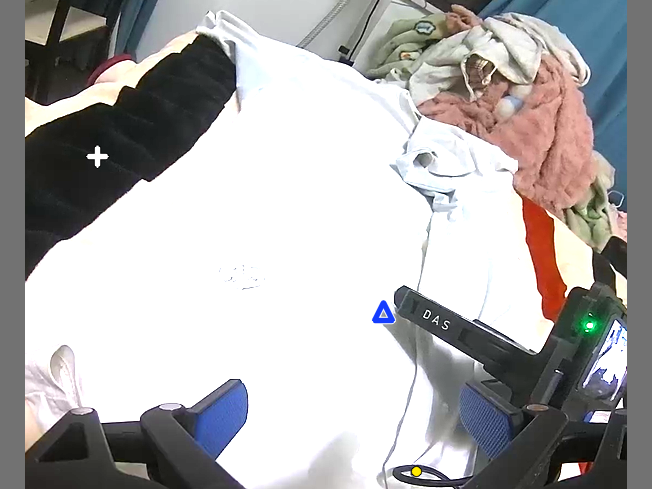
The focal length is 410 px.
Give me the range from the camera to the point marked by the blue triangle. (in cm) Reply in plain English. Seen from the camera, the point marked by the blue triangle lies at a depth of 30.7 centimetres.
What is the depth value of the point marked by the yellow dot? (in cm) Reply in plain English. The picture puts the point marked by the yellow dot at a depth of 22.6 centimetres.
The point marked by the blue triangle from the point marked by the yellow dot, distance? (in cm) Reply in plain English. A straight line from the point marked by the blue triangle to the point marked by the yellow dot would be 12.5 centimetres long.
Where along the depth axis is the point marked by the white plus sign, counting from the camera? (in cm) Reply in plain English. In this image, the depth of the point marked by the white plus sign is roughly 25.4 centimetres.
